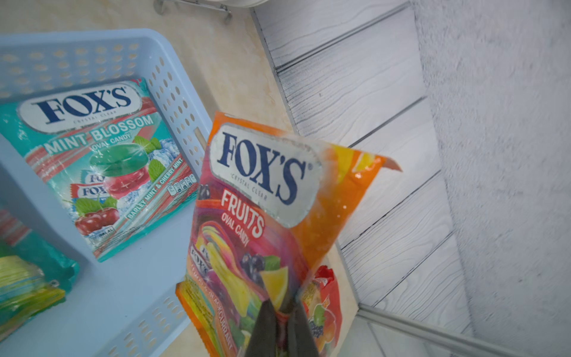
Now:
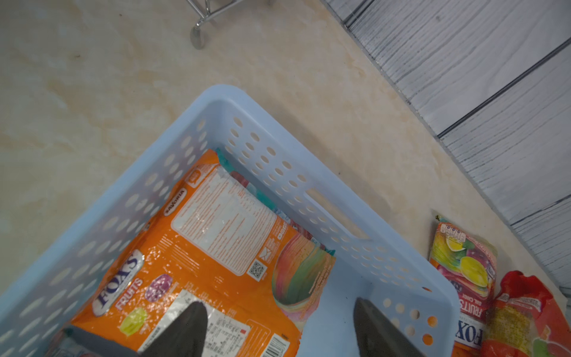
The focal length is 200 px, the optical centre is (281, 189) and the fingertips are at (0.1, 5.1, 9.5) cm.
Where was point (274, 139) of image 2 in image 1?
[180, 81]
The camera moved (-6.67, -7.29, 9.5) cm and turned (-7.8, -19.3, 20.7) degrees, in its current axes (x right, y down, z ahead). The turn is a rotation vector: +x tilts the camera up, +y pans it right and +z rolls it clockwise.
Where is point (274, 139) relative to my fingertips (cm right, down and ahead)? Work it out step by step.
Same point in image 1: (180, 81)
Lens distortion: small
With the camera's turn undone = (180, 81) rotated by (7.8, 19.3, -20.7) degrees = (217, 91)
Shift in x = 217 - 274 = -57 px
Pixels from centre = 217 - 281 = -64 px
Depth = (focal length * move right - pixels from centre * move ahead) / shift = (200 * (-6.67) - (-64) * 9.5) / (-57) = (-1334 - (-608)) / (-57) = -726 / (-57) = 12.7 cm
Right of the camera: about -0.4 cm
Down from the camera: about -2.9 cm
From the fingertips = (right, down, depth) - fingertips = (-0.4, -2.9, 12.7) - (0.1, 5.1, 9.5) = (-0.5, -8.0, 3.2) cm
Between the fingers? no
